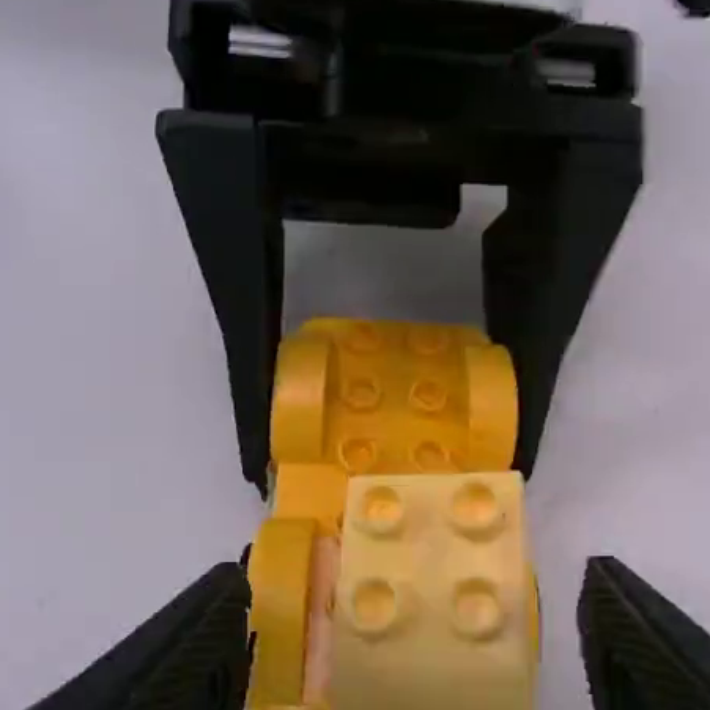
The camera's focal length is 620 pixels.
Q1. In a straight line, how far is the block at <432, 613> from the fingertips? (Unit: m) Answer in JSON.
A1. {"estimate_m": 0.011}

